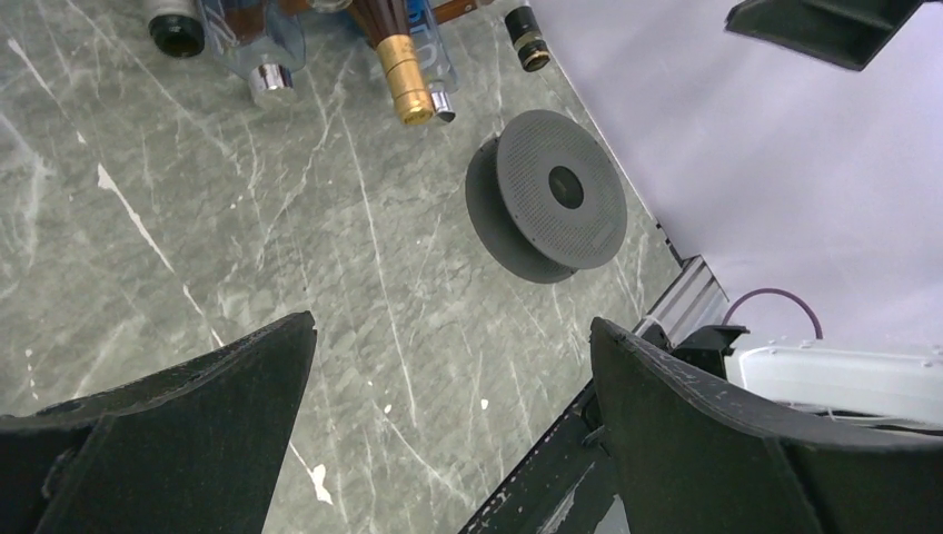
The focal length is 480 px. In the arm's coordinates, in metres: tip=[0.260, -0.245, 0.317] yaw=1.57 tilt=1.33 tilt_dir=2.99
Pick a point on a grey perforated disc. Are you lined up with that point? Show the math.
Grey perforated disc: at (564, 205)
Where the gripper would land, going straight down: (262, 414)
Gap right in the picture ≈ 0.285 m
Gap up in the picture ≈ 0.253 m
Picture right, in the arm's axes = (cos(yaw), sin(yaw)) = (cos(1.57), sin(1.57)) = (0.001, 1.000)
Picture up, in the arm's axes = (-sin(yaw), cos(yaw)) = (-1.000, 0.001)
Move = gap right · picture right + gap up · picture up = 0.285 · (0.001, 1.000) + 0.253 · (-1.000, 0.001) = (-0.253, 0.285) m
New position = tip + move = (0.260, -0.245) + (-0.253, 0.285) = (0.007, 0.040) m
Distance to move = √((-0.253)² + 0.285²) = 0.381 m
Lined up (within 0.02 m)? 0.381 ≥ 0.02, so no
